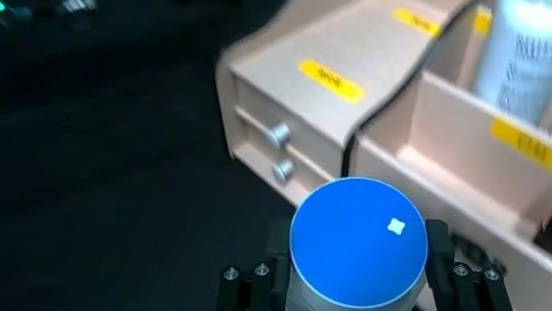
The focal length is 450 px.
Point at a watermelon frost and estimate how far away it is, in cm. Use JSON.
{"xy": [359, 247], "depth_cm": 14.7}
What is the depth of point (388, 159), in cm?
23.1
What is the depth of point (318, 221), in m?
0.152
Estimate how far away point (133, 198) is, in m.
0.310
